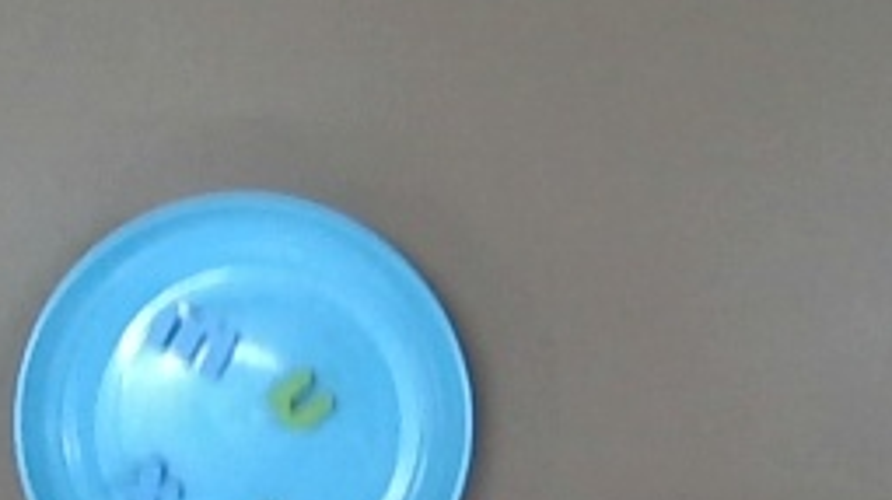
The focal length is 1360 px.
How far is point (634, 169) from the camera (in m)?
0.618
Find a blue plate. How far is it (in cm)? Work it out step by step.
Position in the image: (243, 403)
Edge pixels: (15, 423), (470, 423)
Apparent size = 470 - 15 = 455 px
True size ≈ 19.9 cm
Distance = focal length · true size / apparent size = 1360 · 19.9 / 455 = 59.5 cm
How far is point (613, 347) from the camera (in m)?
0.621
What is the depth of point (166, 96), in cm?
61.0
